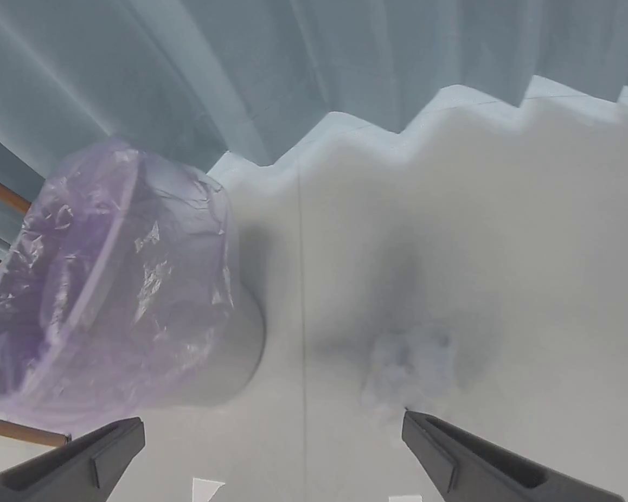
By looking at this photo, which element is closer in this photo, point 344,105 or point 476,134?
point 476,134

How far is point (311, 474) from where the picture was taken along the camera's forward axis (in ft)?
0.737

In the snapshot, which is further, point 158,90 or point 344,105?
point 344,105

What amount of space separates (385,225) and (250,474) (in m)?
0.328

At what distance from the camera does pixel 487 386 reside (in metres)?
0.223

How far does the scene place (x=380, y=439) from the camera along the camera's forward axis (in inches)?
8.93

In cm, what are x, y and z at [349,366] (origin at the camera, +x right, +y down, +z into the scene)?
(3.9, 11.8, 27.4)

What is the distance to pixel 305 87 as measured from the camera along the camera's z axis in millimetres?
395

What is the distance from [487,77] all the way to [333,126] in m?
0.268

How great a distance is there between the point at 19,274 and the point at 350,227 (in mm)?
374

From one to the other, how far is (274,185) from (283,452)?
1.235ft

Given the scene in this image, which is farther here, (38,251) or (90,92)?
(90,92)

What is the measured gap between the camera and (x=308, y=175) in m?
0.437

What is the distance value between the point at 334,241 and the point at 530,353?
0.253m

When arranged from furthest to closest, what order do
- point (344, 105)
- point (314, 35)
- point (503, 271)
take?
point (344, 105) → point (314, 35) → point (503, 271)

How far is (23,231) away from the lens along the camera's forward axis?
0.192 metres

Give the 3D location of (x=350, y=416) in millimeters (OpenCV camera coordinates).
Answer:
(39, 160, 247)

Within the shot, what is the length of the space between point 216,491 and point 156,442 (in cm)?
11.6

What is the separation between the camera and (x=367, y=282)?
0.319 meters

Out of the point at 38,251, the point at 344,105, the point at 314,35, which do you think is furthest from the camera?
the point at 344,105

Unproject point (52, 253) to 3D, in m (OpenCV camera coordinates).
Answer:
(-0.246, -0.005, 0.198)

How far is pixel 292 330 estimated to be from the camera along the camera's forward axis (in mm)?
314

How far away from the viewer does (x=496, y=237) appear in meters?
0.292
